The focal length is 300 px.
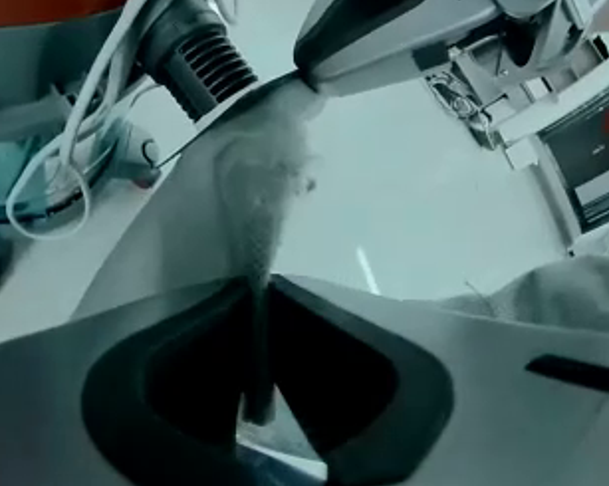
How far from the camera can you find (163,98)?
55.5cm

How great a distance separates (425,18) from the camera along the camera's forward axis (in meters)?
0.109

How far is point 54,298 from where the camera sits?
1.165ft

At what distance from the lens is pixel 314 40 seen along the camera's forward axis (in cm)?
14.3

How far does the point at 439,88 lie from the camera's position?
1945mm

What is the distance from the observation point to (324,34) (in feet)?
0.466

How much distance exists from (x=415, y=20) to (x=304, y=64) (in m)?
0.065

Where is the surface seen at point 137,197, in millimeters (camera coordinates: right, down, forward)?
(-282, -65, 462)

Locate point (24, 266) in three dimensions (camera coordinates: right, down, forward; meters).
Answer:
(-0.383, 0.066, 0.330)

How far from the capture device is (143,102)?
0.521 m

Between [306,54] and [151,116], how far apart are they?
19.98 inches

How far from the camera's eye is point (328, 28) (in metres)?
0.141

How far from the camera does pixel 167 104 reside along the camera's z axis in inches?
21.96

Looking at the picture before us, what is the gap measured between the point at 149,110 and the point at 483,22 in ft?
1.985

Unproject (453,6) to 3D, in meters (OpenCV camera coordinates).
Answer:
(0.072, -0.096, 0.102)
